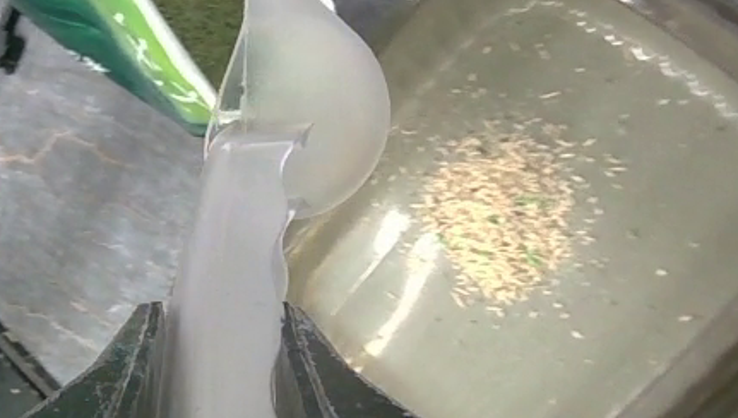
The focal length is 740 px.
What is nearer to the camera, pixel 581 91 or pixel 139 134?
pixel 581 91

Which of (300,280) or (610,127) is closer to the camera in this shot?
(610,127)

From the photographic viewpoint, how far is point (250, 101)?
0.17 metres

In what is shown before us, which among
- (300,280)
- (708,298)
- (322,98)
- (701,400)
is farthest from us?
(300,280)

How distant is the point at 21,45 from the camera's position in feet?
2.10

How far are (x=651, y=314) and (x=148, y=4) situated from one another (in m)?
0.31

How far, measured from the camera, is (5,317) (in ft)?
2.00

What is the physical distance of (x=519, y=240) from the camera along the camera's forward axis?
462 millimetres

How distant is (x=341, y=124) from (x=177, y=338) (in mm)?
74

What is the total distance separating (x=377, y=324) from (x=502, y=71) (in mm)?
177

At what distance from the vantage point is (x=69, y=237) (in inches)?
23.34

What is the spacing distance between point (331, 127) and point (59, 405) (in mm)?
107

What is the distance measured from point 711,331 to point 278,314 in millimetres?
258

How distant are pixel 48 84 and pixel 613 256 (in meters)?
0.47

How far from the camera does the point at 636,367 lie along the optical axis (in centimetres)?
43.4

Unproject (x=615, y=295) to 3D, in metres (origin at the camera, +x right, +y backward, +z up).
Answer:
(0.134, -0.442, -0.049)

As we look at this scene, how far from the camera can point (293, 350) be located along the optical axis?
11.6 centimetres

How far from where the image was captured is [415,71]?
0.48 m

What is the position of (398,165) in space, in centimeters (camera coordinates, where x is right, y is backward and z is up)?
(1.7, -49.6, 2.8)

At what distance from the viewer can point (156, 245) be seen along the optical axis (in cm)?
56.0

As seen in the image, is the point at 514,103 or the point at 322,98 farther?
the point at 514,103

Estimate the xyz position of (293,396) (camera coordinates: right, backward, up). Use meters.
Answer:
(-0.011, -0.104, -0.027)

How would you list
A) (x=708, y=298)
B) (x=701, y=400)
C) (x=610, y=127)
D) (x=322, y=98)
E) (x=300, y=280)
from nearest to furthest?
(x=322, y=98)
(x=701, y=400)
(x=708, y=298)
(x=610, y=127)
(x=300, y=280)
